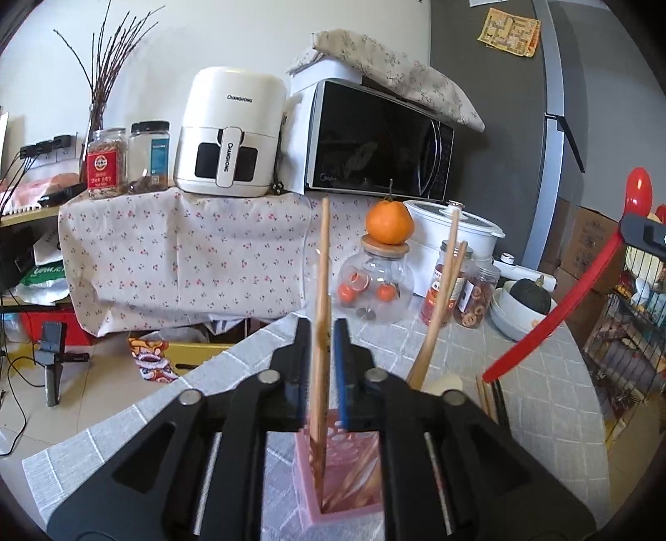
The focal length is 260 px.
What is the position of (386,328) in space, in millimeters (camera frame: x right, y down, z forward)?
(106, 108, 401)

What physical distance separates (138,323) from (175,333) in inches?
4.08

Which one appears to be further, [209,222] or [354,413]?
[209,222]

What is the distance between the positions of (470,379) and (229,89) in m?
0.67

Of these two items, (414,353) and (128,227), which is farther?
(128,227)

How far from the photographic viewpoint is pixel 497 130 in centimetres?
64.0

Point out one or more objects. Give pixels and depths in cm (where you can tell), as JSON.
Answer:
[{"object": "tabletop", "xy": [537, 399]}, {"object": "pink holder", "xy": [339, 478]}, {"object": "white air fryer", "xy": [231, 137], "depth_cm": 41.0}, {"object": "near-upright chopstick", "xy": [321, 291]}, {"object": "glass jar", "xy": [376, 286]}]

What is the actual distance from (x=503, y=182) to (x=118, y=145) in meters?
1.07

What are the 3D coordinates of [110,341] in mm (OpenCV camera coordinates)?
(-620, 233, 531)

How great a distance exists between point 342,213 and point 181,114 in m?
0.56

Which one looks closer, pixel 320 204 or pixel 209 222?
pixel 209 222

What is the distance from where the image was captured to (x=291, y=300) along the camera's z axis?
59.8 cm

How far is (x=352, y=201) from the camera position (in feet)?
2.05

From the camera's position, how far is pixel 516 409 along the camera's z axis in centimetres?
23.1

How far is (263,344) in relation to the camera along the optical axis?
330 millimetres

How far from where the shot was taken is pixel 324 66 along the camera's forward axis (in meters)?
0.45

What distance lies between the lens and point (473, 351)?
0.35 metres

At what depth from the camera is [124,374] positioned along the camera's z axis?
17.99 inches
